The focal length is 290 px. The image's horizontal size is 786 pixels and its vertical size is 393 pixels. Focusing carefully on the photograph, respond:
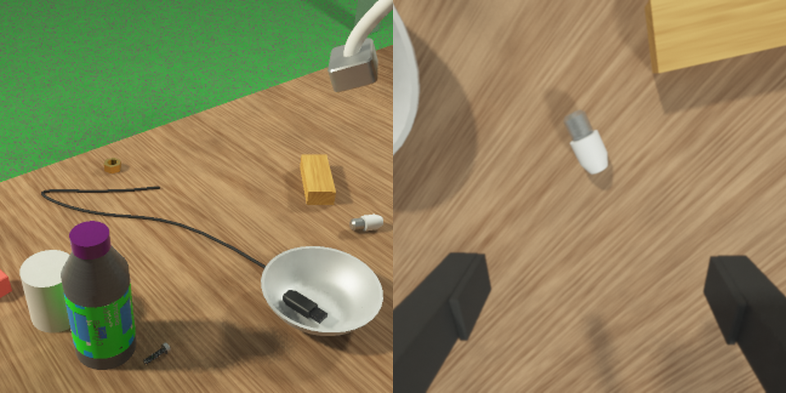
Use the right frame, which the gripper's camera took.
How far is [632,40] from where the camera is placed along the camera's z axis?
150mm

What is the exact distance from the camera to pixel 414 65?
13.1 cm

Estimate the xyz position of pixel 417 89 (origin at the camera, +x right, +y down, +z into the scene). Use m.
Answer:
(-0.079, -0.049, 0.135)

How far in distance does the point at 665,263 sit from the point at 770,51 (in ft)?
0.451

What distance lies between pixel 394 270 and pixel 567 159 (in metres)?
0.151

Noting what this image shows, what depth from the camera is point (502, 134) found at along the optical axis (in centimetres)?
17.1

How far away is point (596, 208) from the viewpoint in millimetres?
187

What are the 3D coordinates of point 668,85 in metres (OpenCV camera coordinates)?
(0.043, -0.060, 0.158)

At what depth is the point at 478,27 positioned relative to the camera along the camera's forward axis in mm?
150

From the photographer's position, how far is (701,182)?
0.178 metres

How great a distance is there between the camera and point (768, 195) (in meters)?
0.179

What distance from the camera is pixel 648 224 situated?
190 millimetres

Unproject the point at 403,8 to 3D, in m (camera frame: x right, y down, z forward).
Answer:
(-0.094, -0.095, 0.149)

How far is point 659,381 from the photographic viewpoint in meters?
0.245
